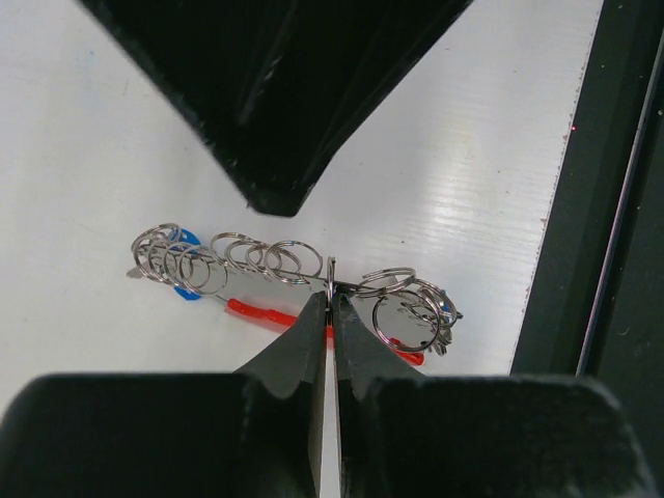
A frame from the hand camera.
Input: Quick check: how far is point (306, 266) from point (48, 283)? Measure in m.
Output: ~0.179m
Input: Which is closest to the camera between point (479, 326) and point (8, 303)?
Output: point (479, 326)
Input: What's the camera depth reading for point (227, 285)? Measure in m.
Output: ~0.242m
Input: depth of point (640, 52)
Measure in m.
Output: ~0.207m
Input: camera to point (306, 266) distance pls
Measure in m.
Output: ~0.236m
